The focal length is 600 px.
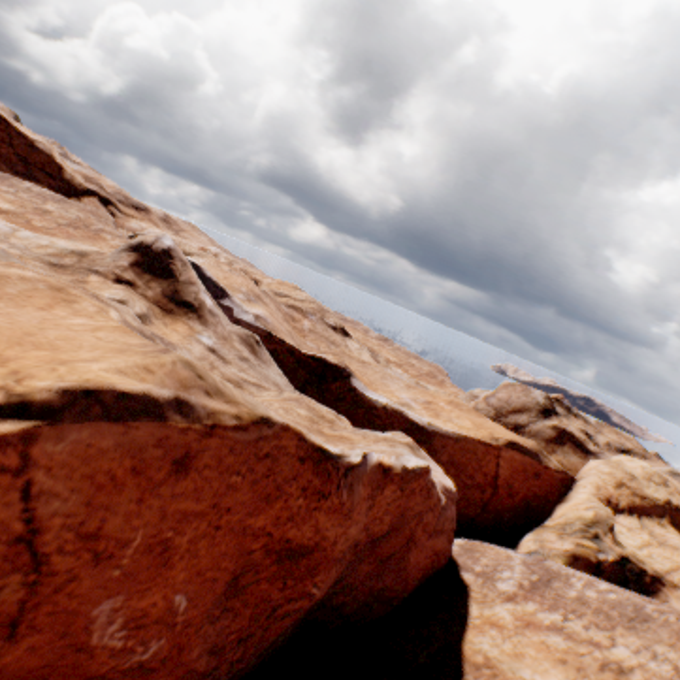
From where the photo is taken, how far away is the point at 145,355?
9885 mm

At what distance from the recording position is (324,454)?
1280 centimetres

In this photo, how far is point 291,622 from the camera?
1659 cm

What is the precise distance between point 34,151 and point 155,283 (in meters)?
31.6

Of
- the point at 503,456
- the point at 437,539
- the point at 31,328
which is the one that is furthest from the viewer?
the point at 503,456

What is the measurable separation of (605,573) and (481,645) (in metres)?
12.3

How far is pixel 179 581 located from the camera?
1014 centimetres

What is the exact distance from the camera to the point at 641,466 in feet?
138

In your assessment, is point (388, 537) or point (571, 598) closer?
point (388, 537)

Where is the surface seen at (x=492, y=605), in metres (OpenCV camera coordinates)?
(5.07, 9.00, 22.76)

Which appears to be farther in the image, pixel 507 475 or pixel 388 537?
pixel 507 475

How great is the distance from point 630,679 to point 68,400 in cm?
1907

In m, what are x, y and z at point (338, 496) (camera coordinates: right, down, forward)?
(-0.13, 3.29, 13.51)

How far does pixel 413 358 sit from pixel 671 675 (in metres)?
53.0

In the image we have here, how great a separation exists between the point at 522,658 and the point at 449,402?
22.1m

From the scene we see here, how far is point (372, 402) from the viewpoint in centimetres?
3379

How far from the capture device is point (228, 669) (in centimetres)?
1462

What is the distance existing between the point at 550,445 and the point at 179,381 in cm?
4661

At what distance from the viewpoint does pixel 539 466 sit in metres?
37.3

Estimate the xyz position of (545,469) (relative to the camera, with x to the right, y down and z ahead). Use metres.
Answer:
(11.57, 7.25, 37.55)

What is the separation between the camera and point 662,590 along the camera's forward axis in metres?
31.9

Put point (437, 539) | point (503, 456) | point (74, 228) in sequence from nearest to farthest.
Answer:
point (437, 539)
point (74, 228)
point (503, 456)

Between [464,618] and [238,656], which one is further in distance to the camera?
[464,618]
